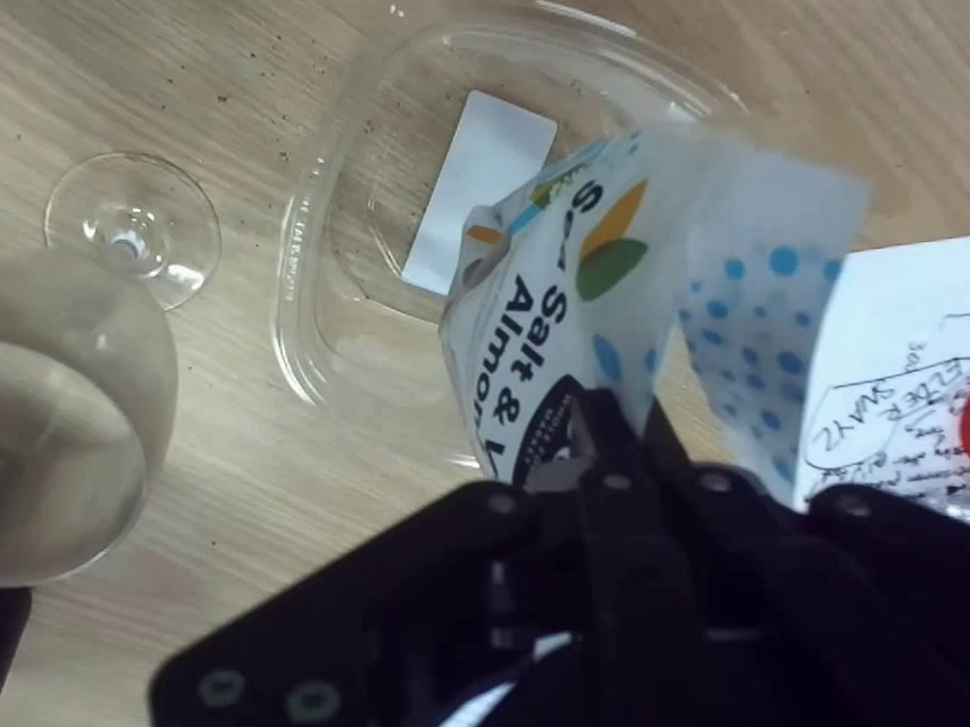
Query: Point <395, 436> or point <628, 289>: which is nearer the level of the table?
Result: point <395, 436>
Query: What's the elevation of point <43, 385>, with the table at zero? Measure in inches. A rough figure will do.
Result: 8
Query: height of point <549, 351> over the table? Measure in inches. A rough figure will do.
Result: 9
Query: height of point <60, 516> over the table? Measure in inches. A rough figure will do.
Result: 8
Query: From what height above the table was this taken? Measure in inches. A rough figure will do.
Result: 16
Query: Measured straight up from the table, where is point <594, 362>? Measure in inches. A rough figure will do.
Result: 10
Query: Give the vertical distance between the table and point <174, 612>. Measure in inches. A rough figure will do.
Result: 0
